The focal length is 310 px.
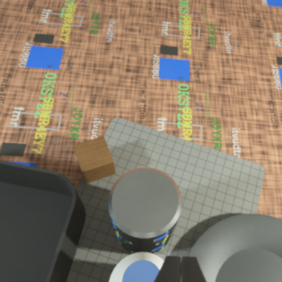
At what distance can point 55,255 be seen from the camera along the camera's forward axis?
321 millimetres

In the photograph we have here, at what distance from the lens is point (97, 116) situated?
19.36 inches

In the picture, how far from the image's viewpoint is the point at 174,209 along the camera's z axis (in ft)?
0.999

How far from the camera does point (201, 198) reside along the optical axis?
0.424m

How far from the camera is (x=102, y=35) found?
1.888 ft

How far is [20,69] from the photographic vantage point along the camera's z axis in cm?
53.4

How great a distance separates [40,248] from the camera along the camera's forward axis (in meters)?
0.391

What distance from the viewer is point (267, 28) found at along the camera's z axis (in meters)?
0.596
